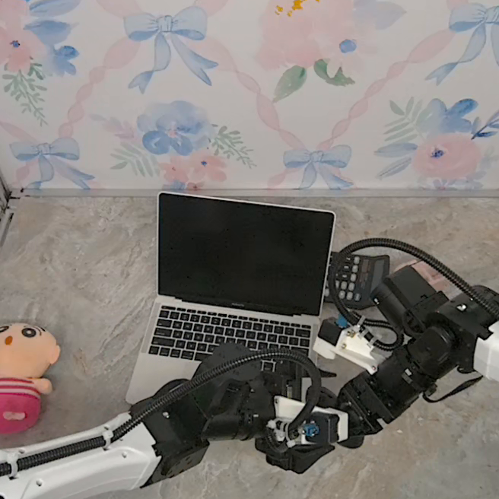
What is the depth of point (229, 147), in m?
1.175
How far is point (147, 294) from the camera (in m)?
1.059
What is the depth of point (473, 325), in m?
0.570
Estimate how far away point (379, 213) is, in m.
1.200
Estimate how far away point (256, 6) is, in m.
0.954
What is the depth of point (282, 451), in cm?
68.0
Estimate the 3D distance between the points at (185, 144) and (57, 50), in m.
0.298
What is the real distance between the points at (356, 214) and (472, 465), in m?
0.532
